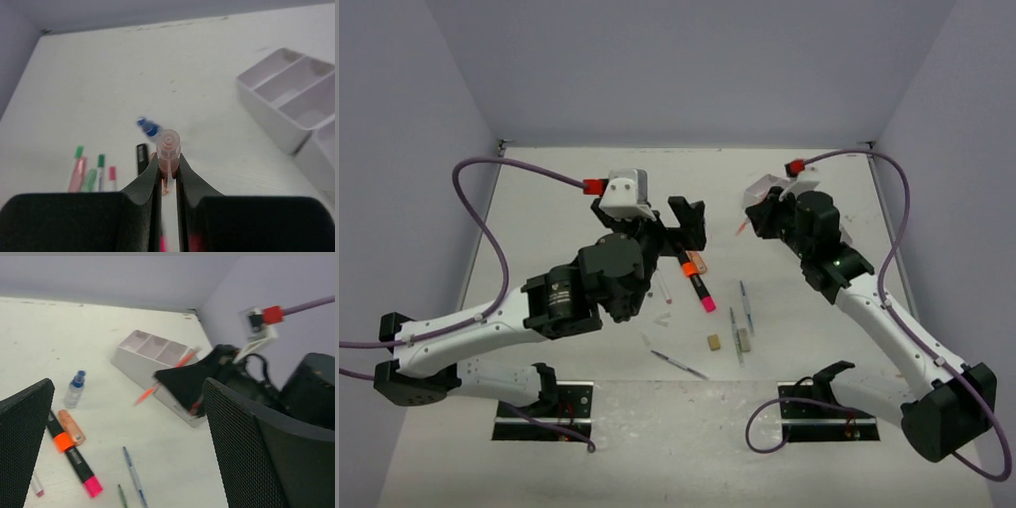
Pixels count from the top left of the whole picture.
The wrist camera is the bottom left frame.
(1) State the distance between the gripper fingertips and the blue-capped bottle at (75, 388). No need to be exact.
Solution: 0.38 m
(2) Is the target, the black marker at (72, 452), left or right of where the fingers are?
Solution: left
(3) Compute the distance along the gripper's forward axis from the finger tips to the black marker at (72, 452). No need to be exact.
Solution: 0.11 m
